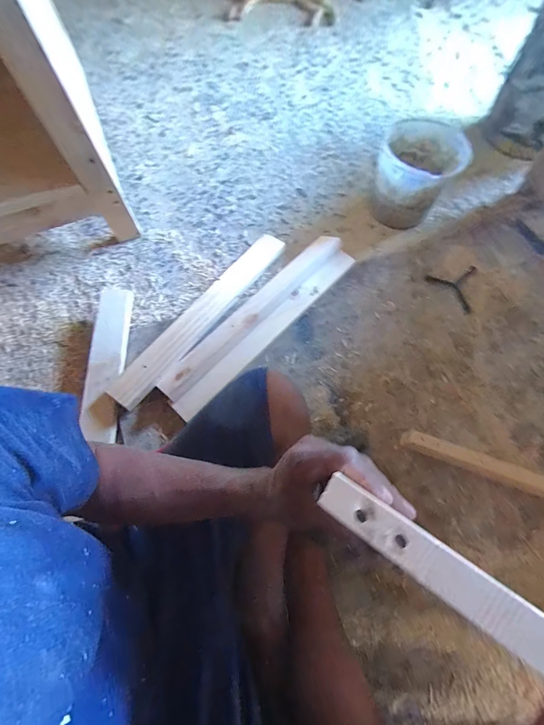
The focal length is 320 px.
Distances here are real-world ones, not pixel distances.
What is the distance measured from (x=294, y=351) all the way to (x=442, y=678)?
0.63 m

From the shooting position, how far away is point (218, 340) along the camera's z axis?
717mm

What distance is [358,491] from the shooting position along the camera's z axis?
229 mm

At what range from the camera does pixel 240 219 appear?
0.91 meters

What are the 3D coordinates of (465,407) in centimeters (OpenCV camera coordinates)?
(41.8, 9.8, 70.0)

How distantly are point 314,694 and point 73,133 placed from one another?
100.7 centimetres

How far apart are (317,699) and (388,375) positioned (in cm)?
55.1

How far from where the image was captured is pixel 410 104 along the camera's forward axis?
1.12m

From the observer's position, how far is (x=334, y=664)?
0.46 metres

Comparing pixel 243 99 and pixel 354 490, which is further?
pixel 243 99

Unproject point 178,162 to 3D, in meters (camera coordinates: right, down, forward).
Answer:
(-0.280, -0.601, 0.975)

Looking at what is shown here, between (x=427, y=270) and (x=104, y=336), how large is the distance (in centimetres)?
92.7

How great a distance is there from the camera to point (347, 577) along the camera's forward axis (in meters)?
0.59

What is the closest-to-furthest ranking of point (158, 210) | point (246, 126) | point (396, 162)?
point (396, 162) < point (158, 210) < point (246, 126)

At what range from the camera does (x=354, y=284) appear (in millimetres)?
809

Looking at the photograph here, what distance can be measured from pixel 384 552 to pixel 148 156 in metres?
1.18

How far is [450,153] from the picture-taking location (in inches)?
34.21

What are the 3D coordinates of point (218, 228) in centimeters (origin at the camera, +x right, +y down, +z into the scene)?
(-14.8, -36.8, 89.5)

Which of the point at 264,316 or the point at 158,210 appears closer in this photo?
the point at 264,316

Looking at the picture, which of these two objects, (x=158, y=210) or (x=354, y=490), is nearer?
(x=354, y=490)

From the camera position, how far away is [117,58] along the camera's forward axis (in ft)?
3.65

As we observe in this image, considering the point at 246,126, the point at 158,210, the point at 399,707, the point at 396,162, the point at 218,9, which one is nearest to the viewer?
the point at 399,707

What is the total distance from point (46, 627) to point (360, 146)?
1.25 m
